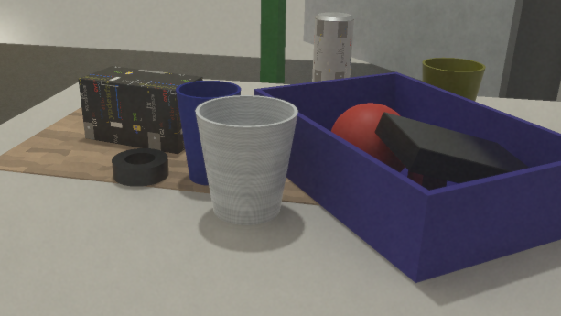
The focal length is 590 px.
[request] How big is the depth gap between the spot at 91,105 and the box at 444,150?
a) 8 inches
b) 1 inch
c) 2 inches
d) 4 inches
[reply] a
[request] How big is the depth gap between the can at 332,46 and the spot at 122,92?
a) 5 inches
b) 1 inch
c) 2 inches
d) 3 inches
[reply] a
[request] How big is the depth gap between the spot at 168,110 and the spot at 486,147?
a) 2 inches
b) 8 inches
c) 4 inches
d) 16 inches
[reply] c
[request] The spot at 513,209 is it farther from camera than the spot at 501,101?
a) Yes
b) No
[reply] b
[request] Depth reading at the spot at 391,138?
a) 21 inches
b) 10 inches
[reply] a
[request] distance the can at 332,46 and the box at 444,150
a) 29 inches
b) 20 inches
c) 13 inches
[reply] c
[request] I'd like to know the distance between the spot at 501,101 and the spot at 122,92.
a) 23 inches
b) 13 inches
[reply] a
